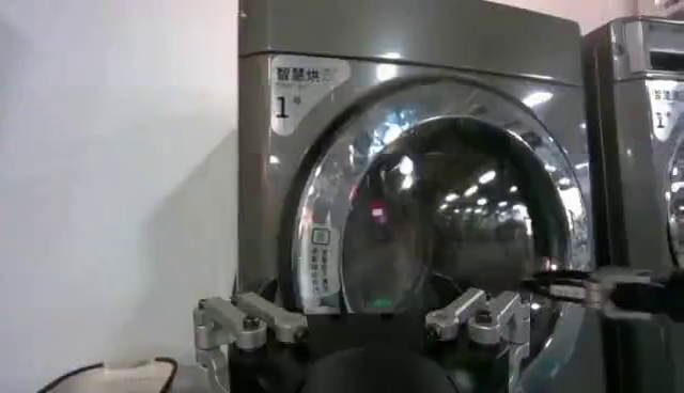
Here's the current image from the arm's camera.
Estimate the camera's range to the surface at [454, 148]. I need it in metres. No need to be exact. Answer: 0.62m.
The surface at [113, 233] and the surface at [661, 372]: which of them is farther from the lens? Answer: The surface at [113, 233].
How far is the surface at [73, 354] from me, looking through this camera? I need it in metres. No need to be exact. Answer: 0.98m.
i need the depth for the surface at [356, 201]
I need it in metres. No need to be exact. Answer: 0.55m.
